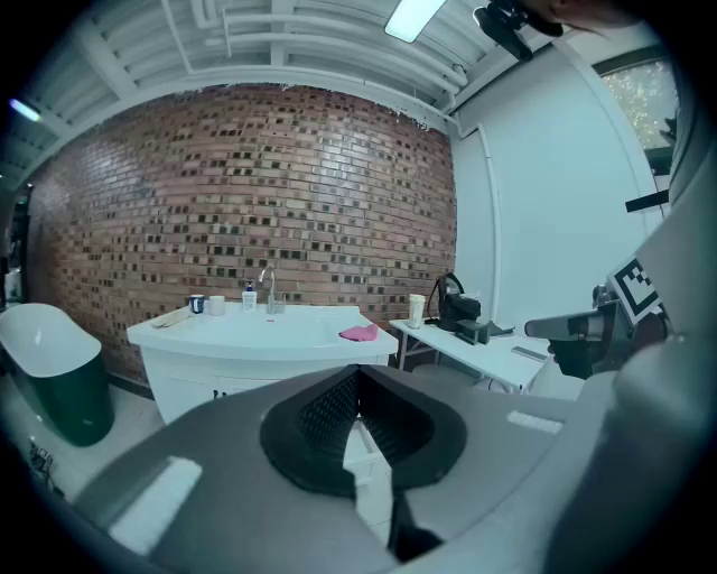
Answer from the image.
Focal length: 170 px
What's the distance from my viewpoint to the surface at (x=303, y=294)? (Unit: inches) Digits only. 37.8
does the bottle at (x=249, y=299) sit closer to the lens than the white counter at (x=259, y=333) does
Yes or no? no
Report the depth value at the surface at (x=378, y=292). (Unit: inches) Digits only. 44.1
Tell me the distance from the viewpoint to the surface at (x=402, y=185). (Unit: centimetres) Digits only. 112.2
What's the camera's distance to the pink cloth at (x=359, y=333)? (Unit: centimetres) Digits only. 68.4
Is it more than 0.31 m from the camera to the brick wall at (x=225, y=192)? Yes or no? yes
